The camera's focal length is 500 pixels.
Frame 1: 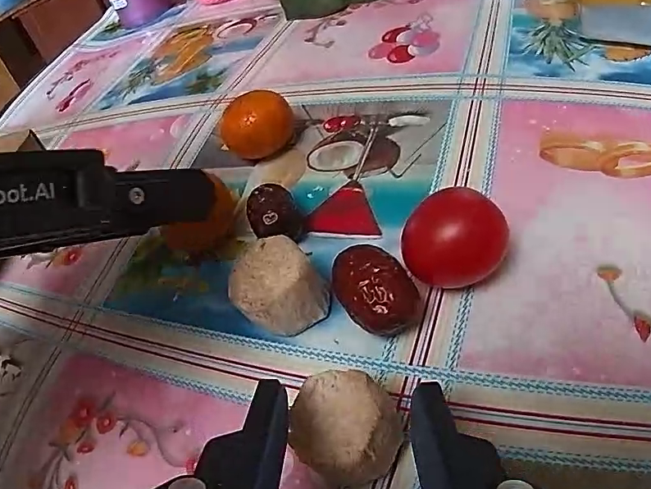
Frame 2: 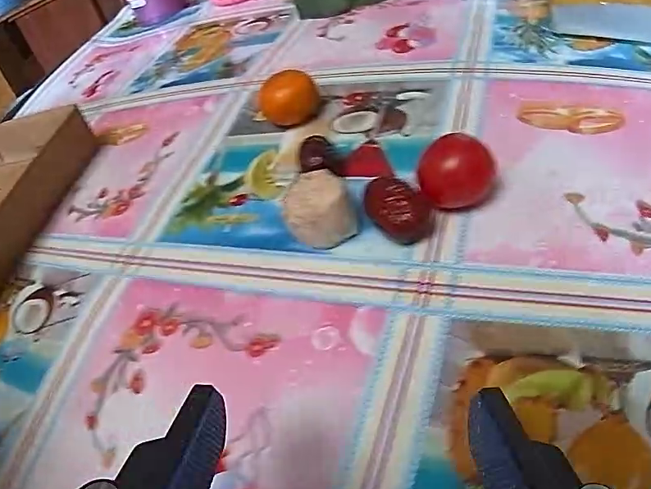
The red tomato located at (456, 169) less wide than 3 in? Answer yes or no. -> yes
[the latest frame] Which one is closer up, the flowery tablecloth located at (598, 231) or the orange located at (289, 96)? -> flowery tablecloth
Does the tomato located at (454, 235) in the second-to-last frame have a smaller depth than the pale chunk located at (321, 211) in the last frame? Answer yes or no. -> yes
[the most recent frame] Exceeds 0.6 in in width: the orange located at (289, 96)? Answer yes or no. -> yes
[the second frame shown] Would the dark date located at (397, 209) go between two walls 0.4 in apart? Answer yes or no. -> no
